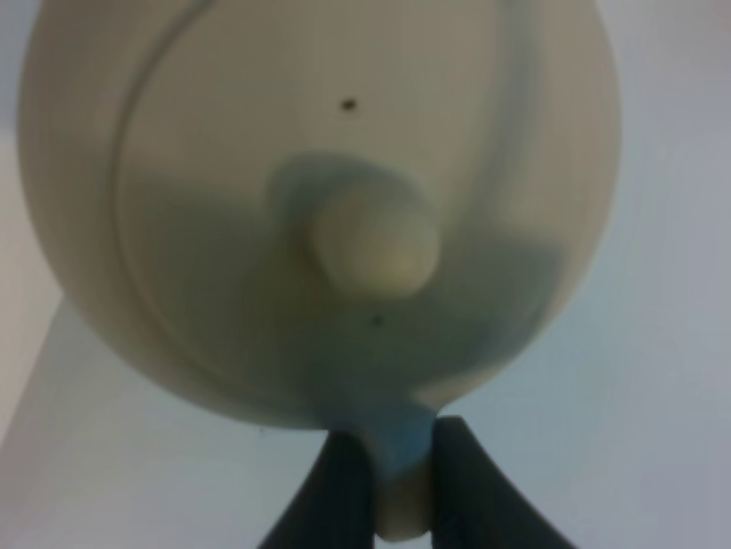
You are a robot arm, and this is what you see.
<question>From the camera, how far is the spot at (226, 494), in centimeters? Answer in JSON.</question>
<answer>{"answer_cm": 33.8}</answer>
<question>Estimate the true distance between the spot at (691, 28) and the spot at (690, 494). Use centimeters. Answer in JSON.</question>
<answer>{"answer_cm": 21.3}</answer>
<question>What's the depth to the spot at (690, 494), in centimeters? Answer in JSON.</question>
<answer>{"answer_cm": 33.5}</answer>
<question>Give me the range from the camera to the spot at (655, 42). Use centimeters. Answer in JSON.</question>
<answer>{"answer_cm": 26.4}</answer>
<question>Which of the spot at (650, 462) and the spot at (691, 28) is at the front, depth-wise? Answer in JSON.</question>
<answer>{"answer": "spot at (691, 28)"}</answer>
<question>How far into the scene is the spot at (695, 506), counting from the camera, in centimeters? Answer in JSON.</question>
<answer>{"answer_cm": 33.6}</answer>
<question>Camera distance of the spot at (1, 452), in centimeters? Answer in JSON.</question>
<answer>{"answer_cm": 34.2}</answer>
<question>What distance is there between the spot at (655, 42) and the spot at (650, 462), in centimeters? Answer in JSON.</question>
<answer>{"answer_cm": 19.3}</answer>
